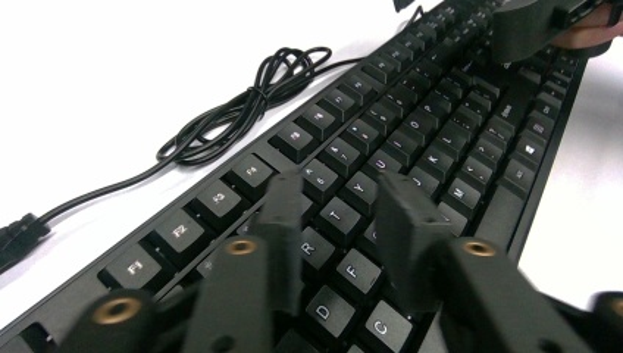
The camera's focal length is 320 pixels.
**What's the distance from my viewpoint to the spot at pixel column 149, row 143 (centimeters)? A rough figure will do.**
~16 centimeters.

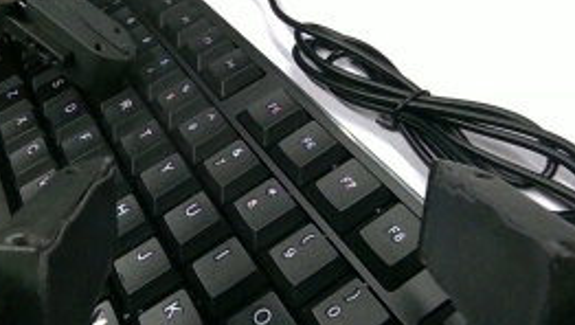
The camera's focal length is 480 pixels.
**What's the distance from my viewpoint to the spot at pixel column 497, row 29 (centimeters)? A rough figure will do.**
~20 centimeters.

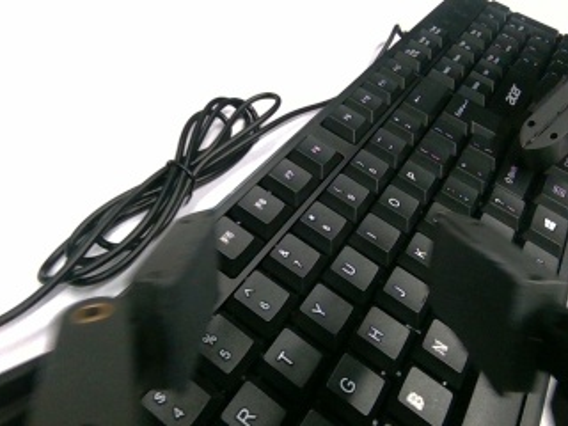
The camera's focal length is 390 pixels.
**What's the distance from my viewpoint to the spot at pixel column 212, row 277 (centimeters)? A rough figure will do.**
~9 centimeters.

